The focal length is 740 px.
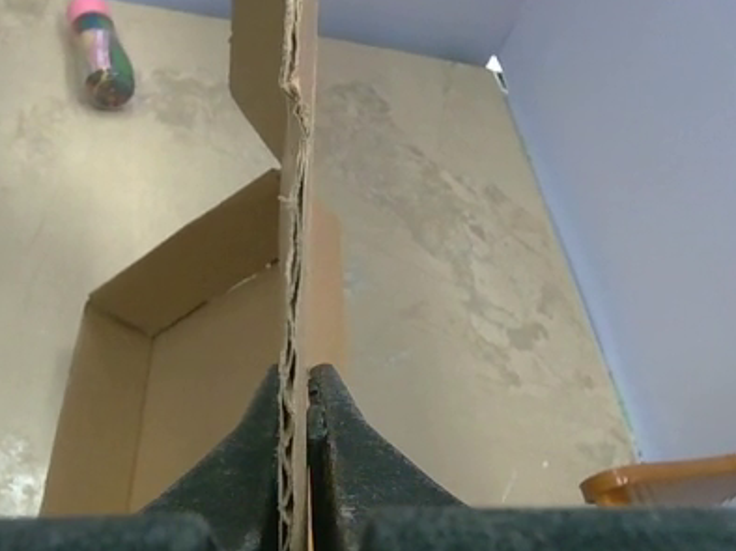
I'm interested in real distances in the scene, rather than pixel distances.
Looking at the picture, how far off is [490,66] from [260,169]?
412 millimetres

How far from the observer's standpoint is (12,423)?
0.483 meters

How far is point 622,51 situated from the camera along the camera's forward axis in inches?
29.95

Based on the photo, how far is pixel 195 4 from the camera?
834mm

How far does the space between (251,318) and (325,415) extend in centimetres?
34.6

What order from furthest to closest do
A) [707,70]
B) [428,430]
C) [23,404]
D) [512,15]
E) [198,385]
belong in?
1. [512,15]
2. [707,70]
3. [428,430]
4. [23,404]
5. [198,385]

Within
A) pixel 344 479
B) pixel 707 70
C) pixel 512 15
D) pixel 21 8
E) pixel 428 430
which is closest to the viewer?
pixel 344 479

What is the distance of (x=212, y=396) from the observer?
0.439 meters

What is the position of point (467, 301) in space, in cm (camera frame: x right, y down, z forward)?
(9.3, 2.5, 70.2)

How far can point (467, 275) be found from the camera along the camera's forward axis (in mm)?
720

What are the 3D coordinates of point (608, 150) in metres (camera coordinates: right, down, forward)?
(0.242, -0.126, 0.768)

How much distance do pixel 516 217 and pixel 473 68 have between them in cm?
24.4

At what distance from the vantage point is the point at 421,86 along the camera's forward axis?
875mm

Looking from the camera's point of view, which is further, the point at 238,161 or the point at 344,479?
the point at 238,161

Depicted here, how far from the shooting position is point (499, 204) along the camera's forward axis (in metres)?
0.802

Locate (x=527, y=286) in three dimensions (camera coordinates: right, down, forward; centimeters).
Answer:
(15.7, 1.2, 74.1)

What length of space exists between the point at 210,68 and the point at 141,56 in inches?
2.82

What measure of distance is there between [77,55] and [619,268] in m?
0.560

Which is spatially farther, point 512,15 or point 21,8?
point 512,15

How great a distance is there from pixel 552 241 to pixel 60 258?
494mm

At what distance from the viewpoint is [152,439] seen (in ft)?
1.492

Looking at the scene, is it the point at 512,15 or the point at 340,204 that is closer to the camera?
the point at 340,204

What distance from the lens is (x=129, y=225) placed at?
0.614 m
